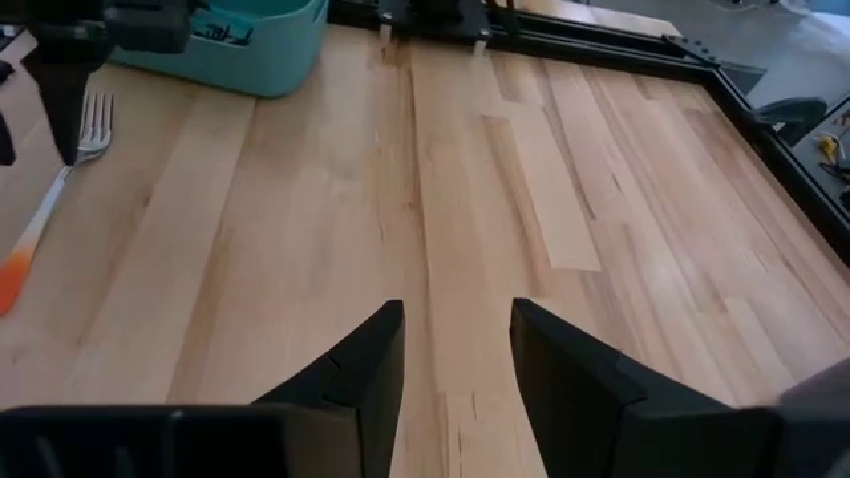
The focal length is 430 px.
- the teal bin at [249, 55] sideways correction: Left by 5.6 inches
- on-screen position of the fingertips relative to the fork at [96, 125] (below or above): Below
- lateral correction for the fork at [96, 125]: Left
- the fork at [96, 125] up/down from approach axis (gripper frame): Up by 1.0 inches
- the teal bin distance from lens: 12.7 inches
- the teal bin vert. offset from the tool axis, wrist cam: Up by 2.9 inches
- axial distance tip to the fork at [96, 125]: 8.7 inches
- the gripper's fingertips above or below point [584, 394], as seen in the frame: Above
